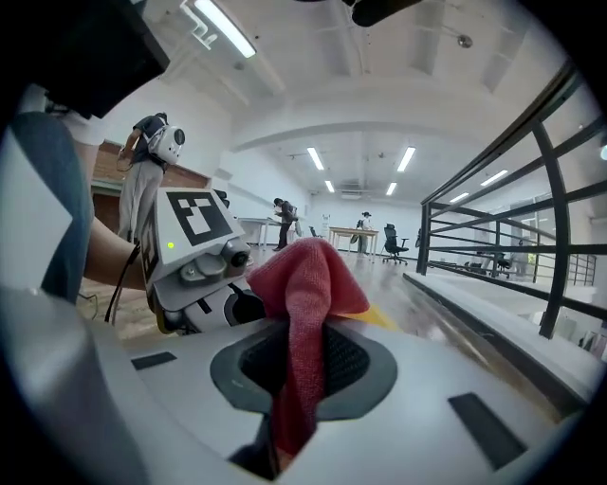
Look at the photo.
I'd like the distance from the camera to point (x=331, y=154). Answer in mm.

4098

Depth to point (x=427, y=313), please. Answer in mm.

642

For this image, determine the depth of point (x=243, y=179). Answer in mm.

3243

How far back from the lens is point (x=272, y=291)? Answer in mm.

99

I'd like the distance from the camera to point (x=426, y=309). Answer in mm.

694

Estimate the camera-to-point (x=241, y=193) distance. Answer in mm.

3372

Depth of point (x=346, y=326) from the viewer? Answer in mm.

77

